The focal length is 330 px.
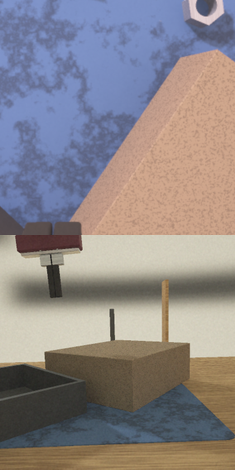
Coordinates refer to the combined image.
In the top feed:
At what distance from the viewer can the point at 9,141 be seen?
1.015 feet

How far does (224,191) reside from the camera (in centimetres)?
27.0

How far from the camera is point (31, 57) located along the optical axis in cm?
30.6

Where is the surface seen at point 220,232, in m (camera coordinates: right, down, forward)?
(0.080, 0.091, 0.272)

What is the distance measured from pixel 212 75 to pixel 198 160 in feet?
0.217

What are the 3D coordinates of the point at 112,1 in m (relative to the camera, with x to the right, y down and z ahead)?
(-0.005, -0.112, 0.315)

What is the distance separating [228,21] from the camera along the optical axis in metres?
0.338

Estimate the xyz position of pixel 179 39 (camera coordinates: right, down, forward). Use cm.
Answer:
(6.1, -7.7, 33.1)

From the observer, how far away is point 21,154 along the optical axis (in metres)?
0.313

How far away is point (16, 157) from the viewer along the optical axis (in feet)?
1.024

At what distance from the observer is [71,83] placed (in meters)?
0.315

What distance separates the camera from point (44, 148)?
0.316 meters

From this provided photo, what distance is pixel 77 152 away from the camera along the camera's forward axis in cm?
32.3
